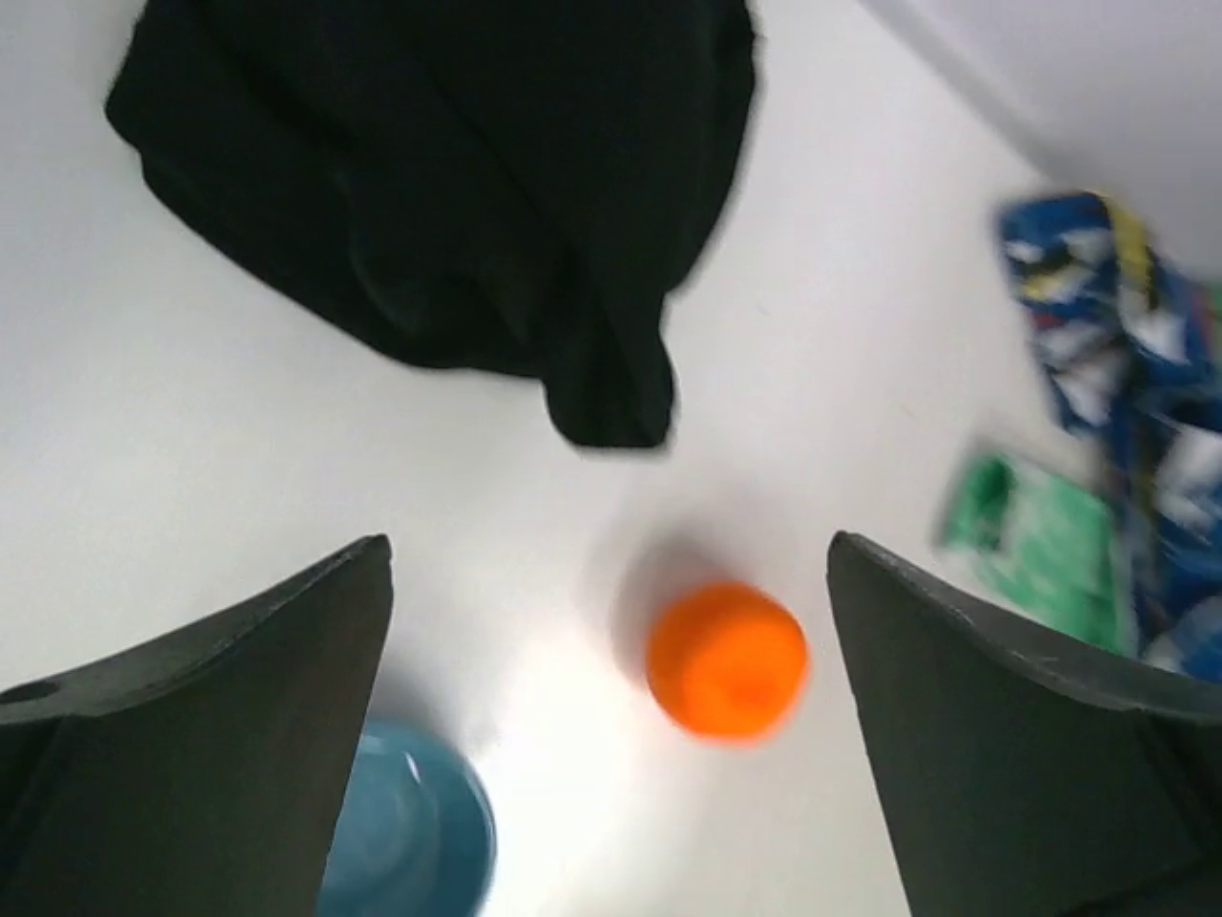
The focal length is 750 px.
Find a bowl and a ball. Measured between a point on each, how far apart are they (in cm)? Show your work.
Bowl: pixel (411, 841), depth ≈ 32.4 cm
Ball: pixel (728, 660), depth ≈ 32.0 cm
Gap across the image ≈ 16.0 cm
Depth gap = 32.4 - 32.0 = 0.4 cm
Distance = sqrt(gap across the image^2 + depth gap^2) = sqrt(16.0^2 + 0.4^2) = 16.0 cm
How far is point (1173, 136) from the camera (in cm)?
41.9
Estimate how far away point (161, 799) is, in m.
0.074
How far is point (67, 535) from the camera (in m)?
0.283
